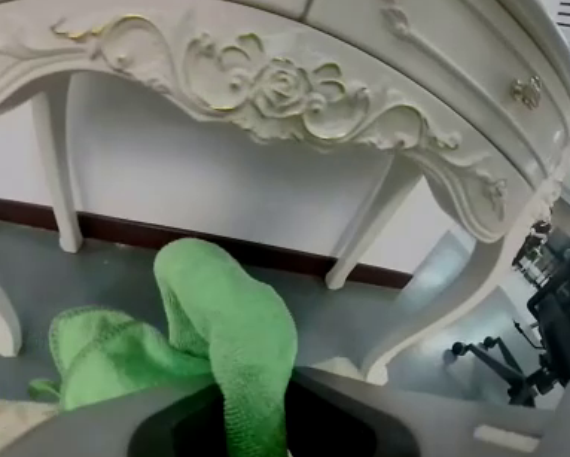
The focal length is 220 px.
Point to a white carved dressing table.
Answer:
[237,61]

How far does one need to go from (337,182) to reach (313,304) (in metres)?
0.434

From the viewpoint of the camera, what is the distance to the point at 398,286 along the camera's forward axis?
1.048 metres

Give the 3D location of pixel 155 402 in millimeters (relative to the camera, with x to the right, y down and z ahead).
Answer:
(-45, 60, 57)

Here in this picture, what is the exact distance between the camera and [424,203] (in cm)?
79.2

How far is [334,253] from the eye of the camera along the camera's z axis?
2.841 ft

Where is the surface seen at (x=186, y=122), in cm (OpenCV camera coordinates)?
(-24.4, -27.6, 52.6)

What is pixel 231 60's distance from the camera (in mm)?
131

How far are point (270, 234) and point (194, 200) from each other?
27.4 cm

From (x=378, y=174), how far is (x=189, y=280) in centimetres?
71.7

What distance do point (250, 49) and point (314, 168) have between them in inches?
21.27

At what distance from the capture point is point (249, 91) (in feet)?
0.473

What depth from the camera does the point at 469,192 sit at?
213 millimetres

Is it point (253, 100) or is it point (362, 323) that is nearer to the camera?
point (253, 100)

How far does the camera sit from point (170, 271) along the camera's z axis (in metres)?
0.098

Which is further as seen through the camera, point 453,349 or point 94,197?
point 453,349

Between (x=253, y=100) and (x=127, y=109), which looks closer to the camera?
(x=253, y=100)

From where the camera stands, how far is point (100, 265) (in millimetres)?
571

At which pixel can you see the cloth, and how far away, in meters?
[231, 320], 0.086 meters
